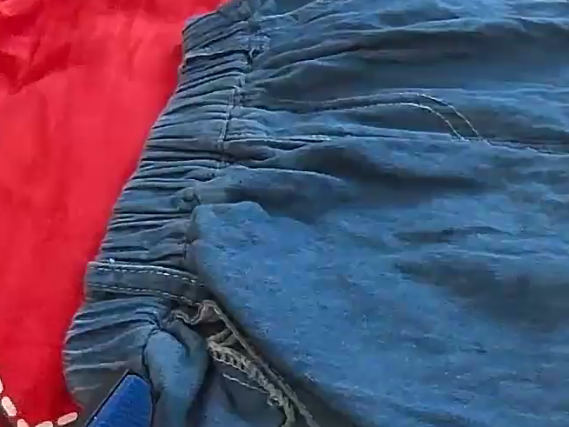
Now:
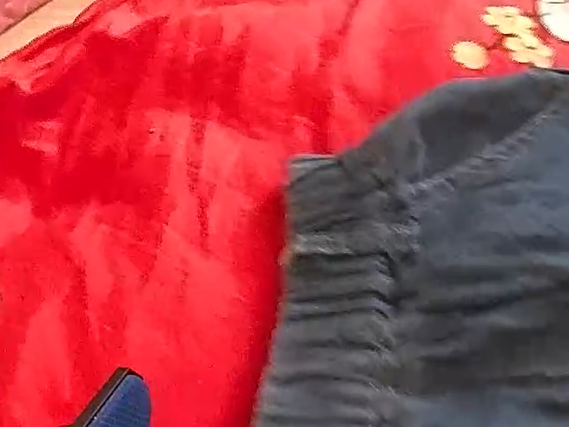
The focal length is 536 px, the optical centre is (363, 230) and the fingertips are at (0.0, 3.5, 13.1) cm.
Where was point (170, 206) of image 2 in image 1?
[109, 60]
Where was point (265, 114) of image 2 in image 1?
[175, 8]
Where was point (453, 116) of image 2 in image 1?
out of view
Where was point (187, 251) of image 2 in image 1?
[119, 79]
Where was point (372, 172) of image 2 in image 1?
[237, 10]
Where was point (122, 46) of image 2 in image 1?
out of view
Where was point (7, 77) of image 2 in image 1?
out of view
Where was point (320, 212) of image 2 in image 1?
[204, 38]
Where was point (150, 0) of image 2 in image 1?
out of view
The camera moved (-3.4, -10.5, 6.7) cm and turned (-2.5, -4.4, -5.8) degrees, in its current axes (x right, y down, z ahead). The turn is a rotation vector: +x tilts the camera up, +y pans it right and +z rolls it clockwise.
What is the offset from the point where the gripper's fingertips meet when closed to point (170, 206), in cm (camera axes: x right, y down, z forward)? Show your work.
Match in image 1: (109, 60)
Lens distortion: too large to triangulate
Depth ~ 18.9 cm
Right of the camera ~ -7.1 cm
Down from the camera ~ -0.9 cm
From the fingertips = (right, down, depth) - fingertips = (-7.1, -0.9, 18.9) - (0.0, 3.5, 13.1) = (-7.1, -4.4, 5.8) cm
Between the fingers? no
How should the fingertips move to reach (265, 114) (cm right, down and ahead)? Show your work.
Match in image 1: (175, 8)
Lens distortion: too large to triangulate
Depth ~ 21.9 cm
Right of the camera ~ -4.1 cm
Down from the camera ~ -4.9 cm
From the fingertips = (right, down, depth) - fingertips = (-4.1, -4.9, 21.9) - (0.0, 3.5, 13.1) = (-4.1, -8.4, 8.8) cm
Between the fingers? no
